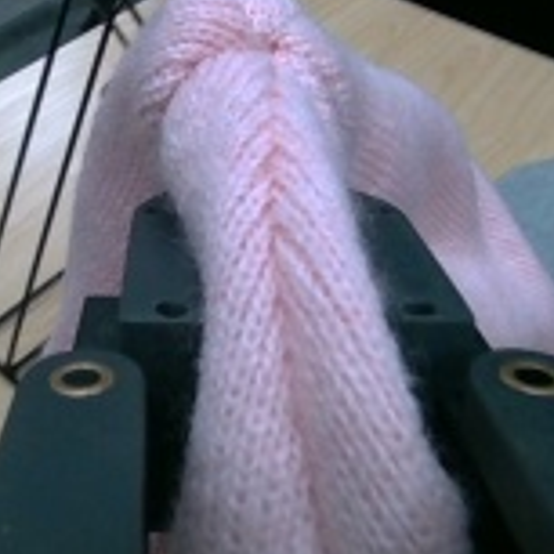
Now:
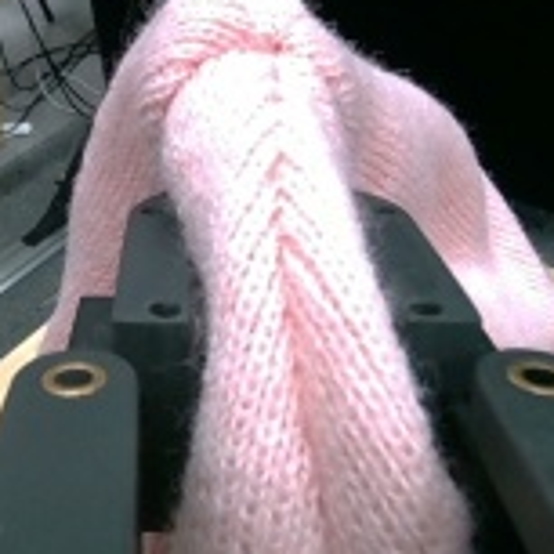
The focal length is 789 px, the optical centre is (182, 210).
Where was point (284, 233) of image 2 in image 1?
moved
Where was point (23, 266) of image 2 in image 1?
hidden
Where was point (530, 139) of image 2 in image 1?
out of view
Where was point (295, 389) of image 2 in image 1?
moved
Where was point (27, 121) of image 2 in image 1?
out of view
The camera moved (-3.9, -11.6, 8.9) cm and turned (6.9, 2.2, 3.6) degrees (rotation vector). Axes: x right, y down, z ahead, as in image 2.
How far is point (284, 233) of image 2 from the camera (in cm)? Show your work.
In image 1: it moved, so can't triangulate
Estimated depth ~ 8.5 cm
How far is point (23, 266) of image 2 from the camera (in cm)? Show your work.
In image 1: hidden, so can't triangulate
Estimated depth ~ 143.7 cm
